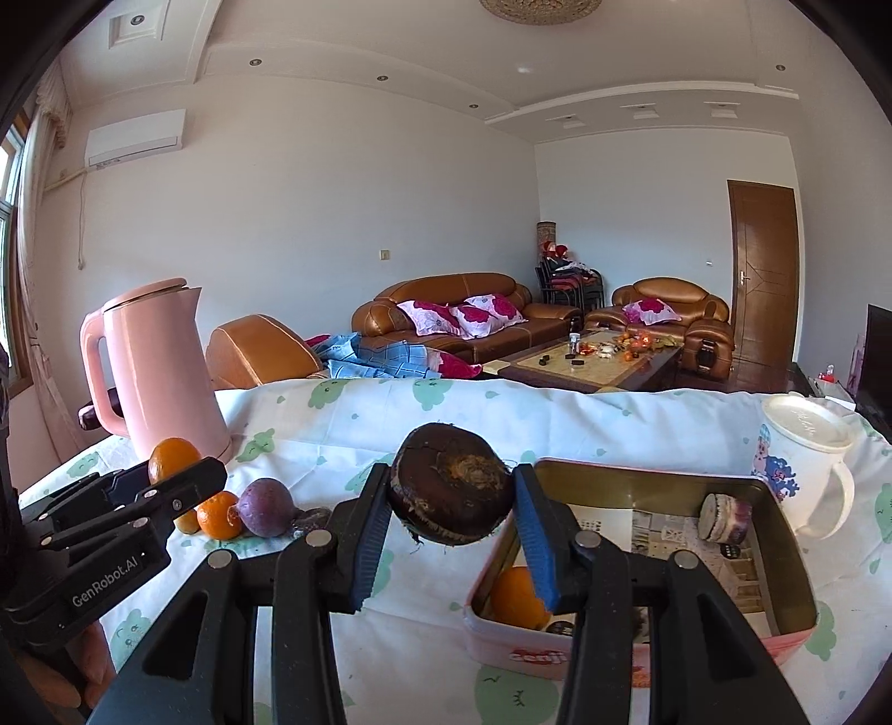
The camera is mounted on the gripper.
Question: Estimate the distance that separates the purple fruit at column 265, row 505 and the small dark round fruit at column 451, row 483. Answer in m.
Answer: Roughly 0.197 meters.

Question: width of the small dark round fruit at column 451, row 483? Answer in m.
Answer: About 0.040 meters.

Question: Depth to the purple fruit at column 265, row 505, please. Answer in m.
Answer: 0.224 meters, roughly.

Question: i need the depth for the small dark round fruit at column 451, row 483
Answer in m.
Answer: Somewhere near 0.102 meters.

